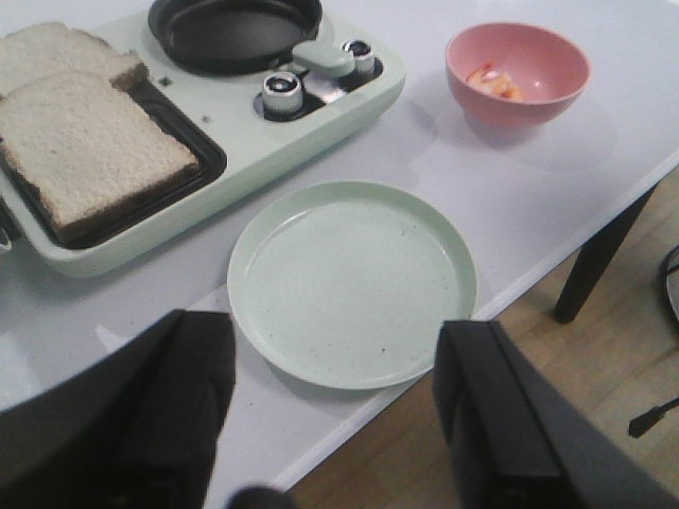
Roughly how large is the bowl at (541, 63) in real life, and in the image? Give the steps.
Physical span ≈ 13.1 cm
Edge pixels: (448, 74), (589, 74)
Span in the image = 589 - 448 = 141 px
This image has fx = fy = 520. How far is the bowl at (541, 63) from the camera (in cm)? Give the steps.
Distance = focal length · physical span / span in the image = 520 · 13.1 / 141 = 48.3 cm
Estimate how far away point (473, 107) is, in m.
0.485
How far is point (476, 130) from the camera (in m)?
0.519
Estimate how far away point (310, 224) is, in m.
0.435
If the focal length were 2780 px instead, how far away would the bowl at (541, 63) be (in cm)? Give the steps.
Distance = focal length · physical span / span in the image = 2780 · 13.1 / 141 = 258.3 cm
